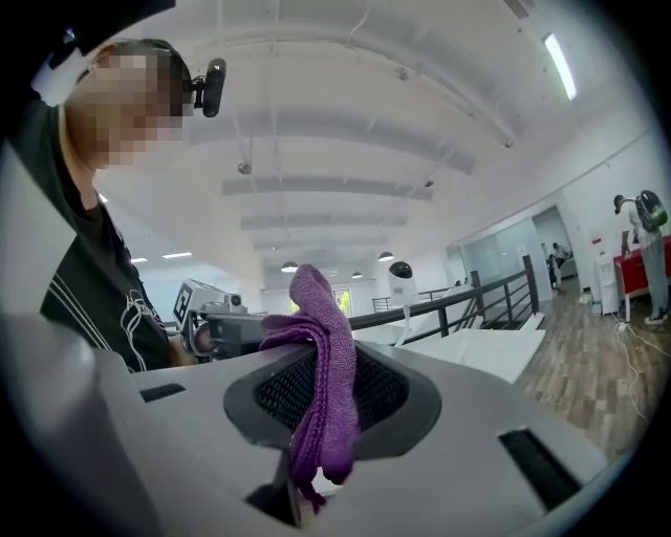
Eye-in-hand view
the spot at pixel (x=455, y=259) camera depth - 5.17 m
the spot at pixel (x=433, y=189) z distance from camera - 4.13 m
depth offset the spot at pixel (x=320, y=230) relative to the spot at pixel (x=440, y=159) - 2.73 m
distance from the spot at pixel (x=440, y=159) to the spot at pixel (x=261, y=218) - 5.11 m
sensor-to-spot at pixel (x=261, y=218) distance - 4.61 m
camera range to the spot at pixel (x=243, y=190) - 3.22 m
